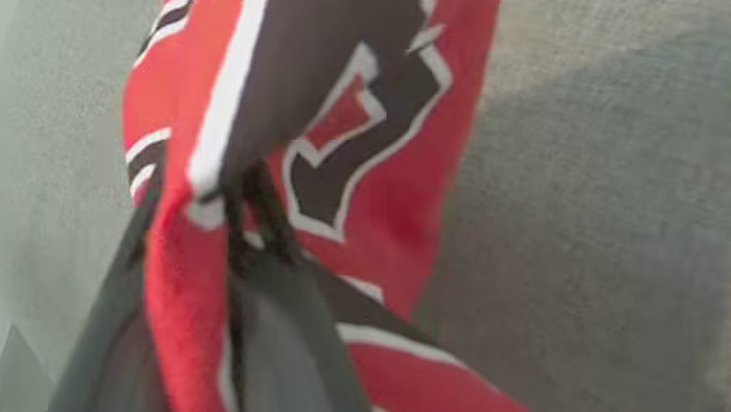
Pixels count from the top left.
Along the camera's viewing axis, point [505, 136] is 23.1cm out.
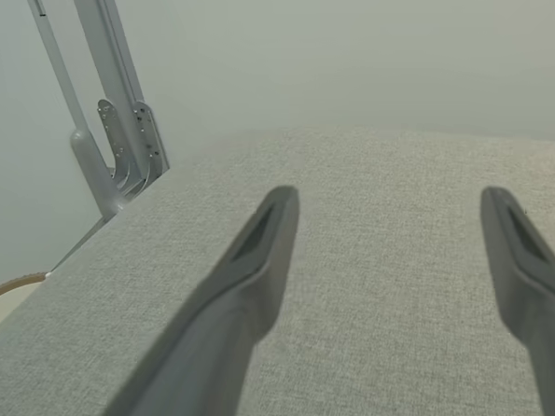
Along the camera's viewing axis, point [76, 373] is 28.1cm out.
